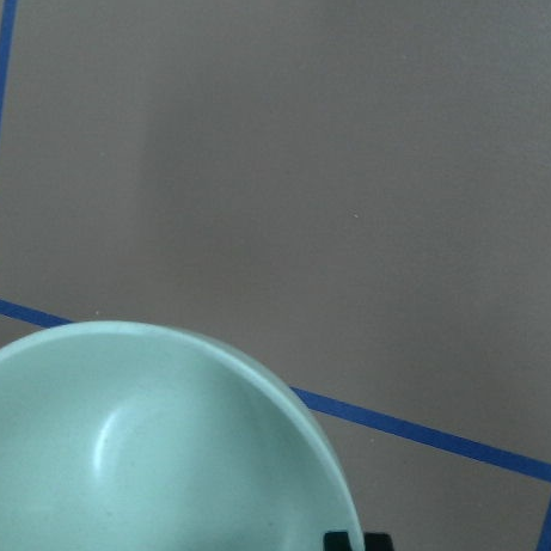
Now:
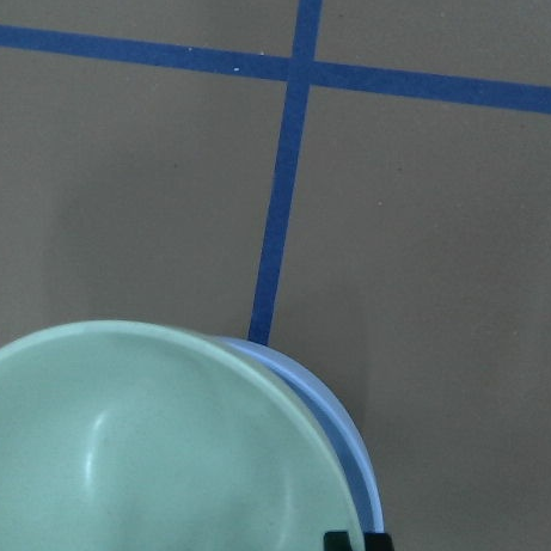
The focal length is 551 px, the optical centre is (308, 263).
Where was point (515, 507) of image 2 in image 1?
out of view
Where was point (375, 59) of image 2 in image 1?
[10, 297]
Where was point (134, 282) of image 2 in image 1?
out of view
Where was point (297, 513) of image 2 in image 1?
out of view
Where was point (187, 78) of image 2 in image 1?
out of view
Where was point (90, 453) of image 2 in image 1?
out of view
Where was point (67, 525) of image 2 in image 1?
out of view
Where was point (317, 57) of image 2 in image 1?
out of view
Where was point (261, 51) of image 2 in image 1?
out of view
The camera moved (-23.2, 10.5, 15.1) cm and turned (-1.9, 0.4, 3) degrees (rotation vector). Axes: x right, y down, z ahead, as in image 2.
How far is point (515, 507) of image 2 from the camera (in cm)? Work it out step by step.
In image 1: out of view, so can't triangulate
Depth by eye ~ 23.1 cm
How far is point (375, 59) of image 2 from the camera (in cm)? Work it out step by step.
In image 1: (10, 297)
Lens distortion: small
Without the rotation = (10, 297) rotated by (1.9, -0.4, -3) degrees = (7, 294)
Parallax in x = 7 - 375 = -368 px
Pixels from centre = 7 - 308 = -301 px
Depth = (focal length * move right - pixels from centre * move ahead) / parallax = (551 * (-23.2) - (-301) * 15.1) / (-368) = (-12783.2 - (-4545.1)) / (-368) = -8238.1 / (-368) = 22.4 cm
